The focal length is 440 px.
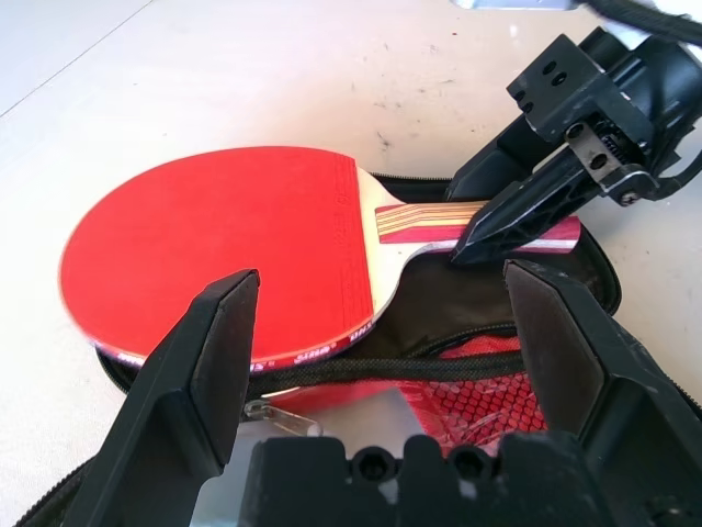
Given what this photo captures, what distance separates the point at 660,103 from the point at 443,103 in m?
0.195

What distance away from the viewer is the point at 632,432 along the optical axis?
7.5 cm

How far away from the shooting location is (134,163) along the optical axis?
324 mm

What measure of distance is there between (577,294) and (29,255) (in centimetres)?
30.9

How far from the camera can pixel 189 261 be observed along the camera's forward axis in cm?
20.9

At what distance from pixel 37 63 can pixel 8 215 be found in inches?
8.51

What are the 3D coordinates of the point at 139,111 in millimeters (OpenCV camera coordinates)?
(-180, -132, 365)

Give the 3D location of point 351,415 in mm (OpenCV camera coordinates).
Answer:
(0, 69, 201)

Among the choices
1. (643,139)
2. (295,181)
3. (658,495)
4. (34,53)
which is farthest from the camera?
(34,53)

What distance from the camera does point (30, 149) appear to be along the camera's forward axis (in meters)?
0.336

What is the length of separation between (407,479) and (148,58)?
47.4cm

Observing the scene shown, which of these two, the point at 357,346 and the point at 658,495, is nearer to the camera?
the point at 658,495

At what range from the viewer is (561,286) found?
0.324 ft

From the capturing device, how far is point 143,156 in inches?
12.92

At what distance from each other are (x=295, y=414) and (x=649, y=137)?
0.638 ft

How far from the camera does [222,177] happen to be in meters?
0.247

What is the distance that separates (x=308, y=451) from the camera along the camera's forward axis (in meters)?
0.065

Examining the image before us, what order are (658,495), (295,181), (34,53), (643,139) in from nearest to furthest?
(658,495)
(643,139)
(295,181)
(34,53)

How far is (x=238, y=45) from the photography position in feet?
1.407

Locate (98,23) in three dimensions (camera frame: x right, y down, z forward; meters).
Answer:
(-0.275, -0.263, 0.464)

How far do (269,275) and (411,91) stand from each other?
9.54 inches

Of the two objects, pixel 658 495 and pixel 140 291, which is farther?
pixel 140 291
